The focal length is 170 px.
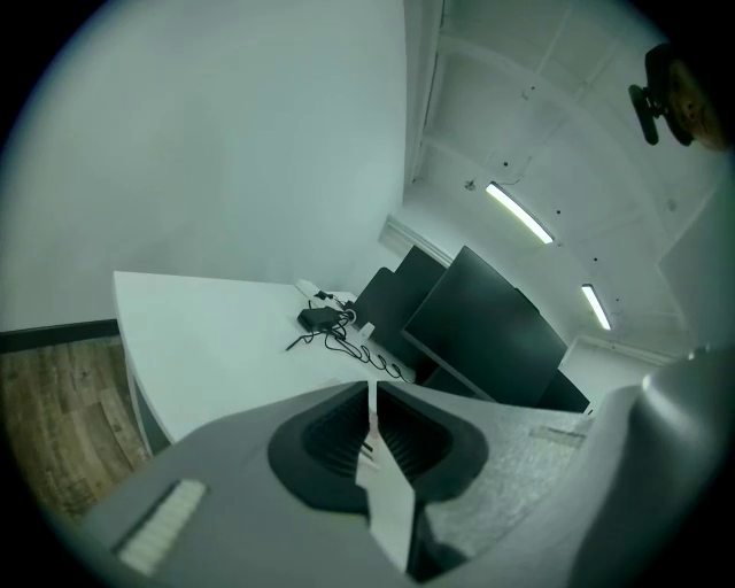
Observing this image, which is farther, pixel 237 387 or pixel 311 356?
pixel 311 356

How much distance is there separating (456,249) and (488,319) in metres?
2.722

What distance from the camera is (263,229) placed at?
945 mm

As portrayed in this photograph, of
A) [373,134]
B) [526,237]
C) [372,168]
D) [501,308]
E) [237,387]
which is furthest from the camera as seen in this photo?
[526,237]

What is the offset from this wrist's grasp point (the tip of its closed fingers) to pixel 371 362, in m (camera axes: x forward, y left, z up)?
(0.351, 0.003, -0.135)

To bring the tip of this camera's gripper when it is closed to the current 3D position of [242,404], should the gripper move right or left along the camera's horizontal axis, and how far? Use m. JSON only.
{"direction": "left", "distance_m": 0.147}

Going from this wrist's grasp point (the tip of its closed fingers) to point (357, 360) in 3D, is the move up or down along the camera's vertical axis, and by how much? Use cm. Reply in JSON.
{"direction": "down", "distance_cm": 11.5}

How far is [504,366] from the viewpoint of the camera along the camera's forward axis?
0.396m

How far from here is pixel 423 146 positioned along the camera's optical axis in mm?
2261

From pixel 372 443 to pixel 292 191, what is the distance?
4.114ft

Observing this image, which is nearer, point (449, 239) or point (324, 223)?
point (324, 223)

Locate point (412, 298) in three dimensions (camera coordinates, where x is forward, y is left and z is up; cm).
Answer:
(57.2, -14.6, -1.3)

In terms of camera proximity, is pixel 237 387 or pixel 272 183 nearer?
pixel 237 387

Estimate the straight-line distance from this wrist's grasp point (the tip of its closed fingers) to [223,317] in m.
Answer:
0.271

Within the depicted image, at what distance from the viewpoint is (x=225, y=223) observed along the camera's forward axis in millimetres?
705

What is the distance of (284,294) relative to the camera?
462 mm

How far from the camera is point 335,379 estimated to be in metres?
0.302

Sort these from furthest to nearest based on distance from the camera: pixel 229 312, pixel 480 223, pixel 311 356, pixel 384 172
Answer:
pixel 480 223, pixel 384 172, pixel 311 356, pixel 229 312

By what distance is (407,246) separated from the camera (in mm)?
2886

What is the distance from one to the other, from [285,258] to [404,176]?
2.377 metres

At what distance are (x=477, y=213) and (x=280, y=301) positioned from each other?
3.508 meters

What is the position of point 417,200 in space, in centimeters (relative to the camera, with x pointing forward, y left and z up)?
(293.2, -88.9, 174.9)

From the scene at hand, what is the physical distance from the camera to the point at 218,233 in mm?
701

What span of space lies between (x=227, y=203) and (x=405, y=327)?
3.212 feet

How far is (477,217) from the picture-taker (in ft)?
9.040

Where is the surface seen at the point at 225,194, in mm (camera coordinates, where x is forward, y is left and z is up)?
(617, 685, 476)

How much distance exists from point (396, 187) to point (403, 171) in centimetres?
25.2
